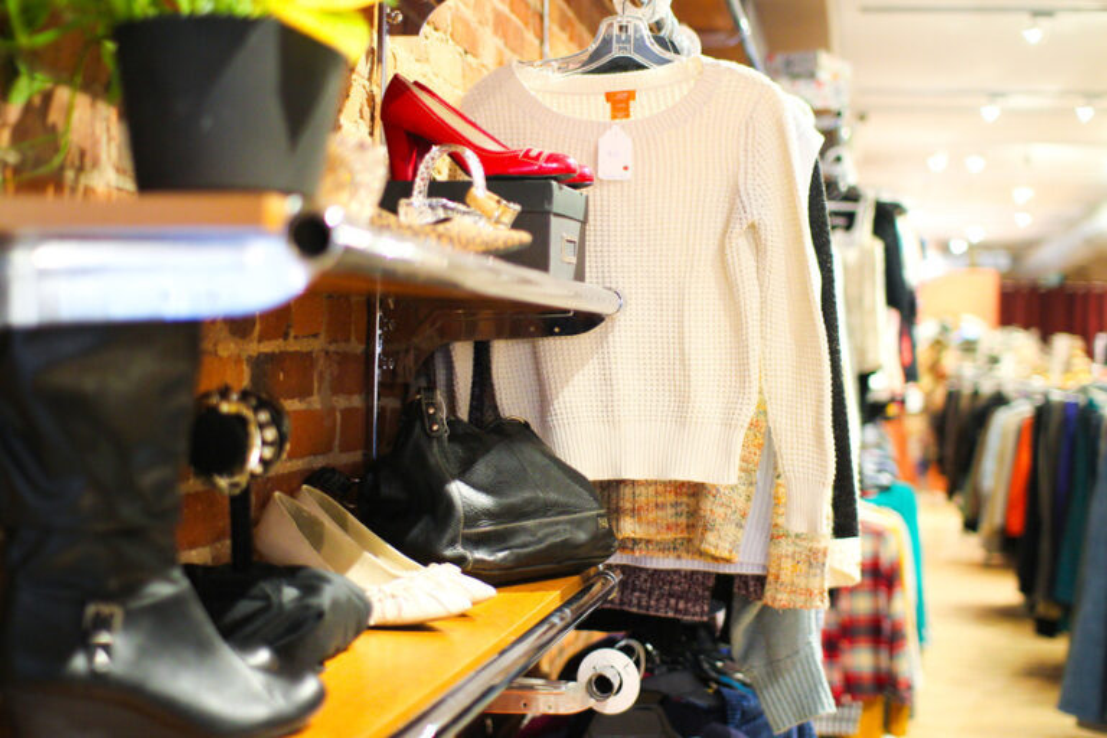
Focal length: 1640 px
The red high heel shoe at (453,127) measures 0.1 meters across.
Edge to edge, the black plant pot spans 0.2 meters.
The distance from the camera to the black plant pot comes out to 1.3 meters.
